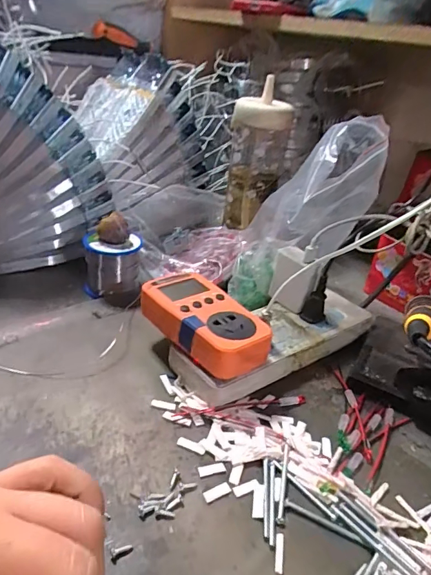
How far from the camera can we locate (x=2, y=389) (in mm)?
370

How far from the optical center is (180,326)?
0.383 m

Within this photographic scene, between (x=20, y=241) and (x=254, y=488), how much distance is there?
0.388m

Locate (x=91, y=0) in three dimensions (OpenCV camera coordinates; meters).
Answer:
(-0.185, -0.428, 0.660)

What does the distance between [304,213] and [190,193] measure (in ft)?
0.873

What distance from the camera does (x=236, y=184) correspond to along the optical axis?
623 millimetres

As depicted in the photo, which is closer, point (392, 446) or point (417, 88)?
point (392, 446)

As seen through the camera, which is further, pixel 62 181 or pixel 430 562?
pixel 62 181

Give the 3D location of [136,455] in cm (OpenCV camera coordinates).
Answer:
(-5.9, 12.6, 33.0)

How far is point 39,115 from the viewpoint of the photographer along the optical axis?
470mm

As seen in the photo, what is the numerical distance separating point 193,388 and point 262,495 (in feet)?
0.363

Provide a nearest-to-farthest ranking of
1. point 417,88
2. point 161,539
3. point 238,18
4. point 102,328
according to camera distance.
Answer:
1. point 161,539
2. point 102,328
3. point 238,18
4. point 417,88

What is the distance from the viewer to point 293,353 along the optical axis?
0.417 meters

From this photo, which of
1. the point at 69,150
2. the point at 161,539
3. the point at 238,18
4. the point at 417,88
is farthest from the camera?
the point at 417,88

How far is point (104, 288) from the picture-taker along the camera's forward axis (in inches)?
20.02

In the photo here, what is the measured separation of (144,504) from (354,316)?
0.302 meters

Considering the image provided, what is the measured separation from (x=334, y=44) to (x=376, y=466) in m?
0.537

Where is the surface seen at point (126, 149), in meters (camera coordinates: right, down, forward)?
(-0.112, -0.174, 0.557)

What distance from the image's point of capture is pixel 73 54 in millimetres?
682

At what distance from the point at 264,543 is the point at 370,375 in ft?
0.659

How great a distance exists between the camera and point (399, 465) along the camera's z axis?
0.354 m

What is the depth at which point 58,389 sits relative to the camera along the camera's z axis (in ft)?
1.242

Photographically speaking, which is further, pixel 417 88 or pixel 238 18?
pixel 417 88
